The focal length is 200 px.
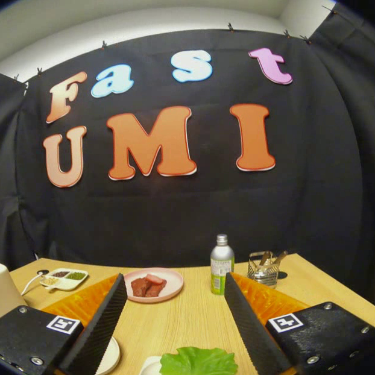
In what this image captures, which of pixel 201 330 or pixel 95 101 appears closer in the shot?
pixel 201 330

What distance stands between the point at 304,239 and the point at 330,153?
1.497ft

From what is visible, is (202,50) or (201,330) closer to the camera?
(201,330)

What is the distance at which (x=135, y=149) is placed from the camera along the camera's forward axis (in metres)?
0.795

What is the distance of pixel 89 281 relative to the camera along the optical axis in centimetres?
53.2

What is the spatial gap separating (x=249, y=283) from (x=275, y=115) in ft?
2.775

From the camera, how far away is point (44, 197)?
0.896 metres

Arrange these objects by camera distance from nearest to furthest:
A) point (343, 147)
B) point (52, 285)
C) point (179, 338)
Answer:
point (179, 338)
point (52, 285)
point (343, 147)

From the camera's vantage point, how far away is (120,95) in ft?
2.710

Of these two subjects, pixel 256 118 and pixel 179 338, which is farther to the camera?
pixel 256 118

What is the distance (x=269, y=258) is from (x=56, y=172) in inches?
40.42

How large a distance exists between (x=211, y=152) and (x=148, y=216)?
390 mm

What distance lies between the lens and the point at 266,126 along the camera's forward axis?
75.6cm

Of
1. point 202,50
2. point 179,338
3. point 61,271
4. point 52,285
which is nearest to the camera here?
point 179,338

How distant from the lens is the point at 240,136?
759 mm

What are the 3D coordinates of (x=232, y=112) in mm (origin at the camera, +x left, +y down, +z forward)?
(-191, -363, 766)

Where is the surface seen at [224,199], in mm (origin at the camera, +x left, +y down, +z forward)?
(-145, 52, 760)

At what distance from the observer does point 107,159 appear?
0.818m

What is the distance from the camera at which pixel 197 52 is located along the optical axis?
81.3 cm

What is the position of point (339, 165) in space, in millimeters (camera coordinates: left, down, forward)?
(-701, -127, 707)

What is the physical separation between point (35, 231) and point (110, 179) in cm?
66.0

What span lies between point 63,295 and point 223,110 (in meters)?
0.967

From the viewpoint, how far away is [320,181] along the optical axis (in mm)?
724
